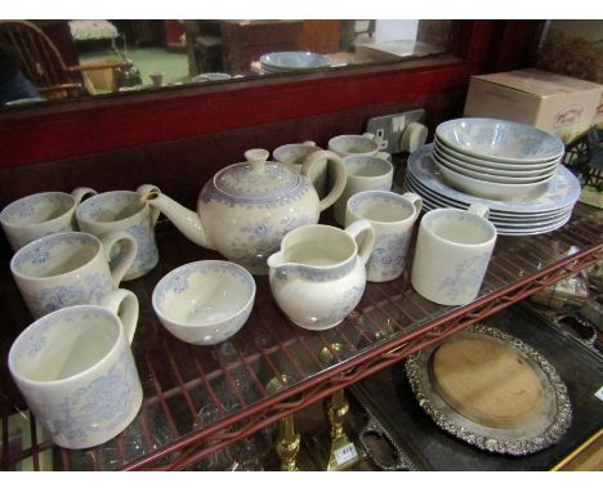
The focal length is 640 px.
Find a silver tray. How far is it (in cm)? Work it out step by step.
Location: (491, 435)
Edge pixels: (409, 379), (570, 421)
Size in pixels = √((570 − 409)² + (421 − 379)²) = 166 px
True size ≈ 26.8 cm
Depth = focal length × true size / size in pixels = 640 × 26.8 / 166 = 103.3 cm
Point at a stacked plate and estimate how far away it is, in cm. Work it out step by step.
Location: (501, 213)
Edge pixels: (405, 180), (571, 211)
Size in pixels = √((571 − 405)² + (211 − 180)²) = 169 px
True size ≈ 24.6 cm
Depth = focal length × true size / size in pixels = 640 × 24.6 / 169 = 93.2 cm
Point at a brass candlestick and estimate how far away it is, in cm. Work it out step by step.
Location: (338, 419)
Edge pixels: (331, 344), (343, 469)
Size in pixels = √((343 − 331)² + (469 − 344)²) = 126 px
True size ≈ 21.2 cm
Depth = focal length × true size / size in pixels = 640 × 21.2 / 126 = 107.7 cm
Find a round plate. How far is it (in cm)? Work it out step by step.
Location: (540, 204)
Edge pixels: (407, 171), (576, 200)
Size in pixels = √((576 − 407)² + (200 − 171)²) = 171 px
True size ≈ 25.8 cm
Depth = focal length × true size / size in pixels = 640 × 25.8 / 171 = 96.6 cm
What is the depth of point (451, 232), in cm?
86.6
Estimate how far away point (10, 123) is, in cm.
81.9
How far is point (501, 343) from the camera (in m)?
1.156
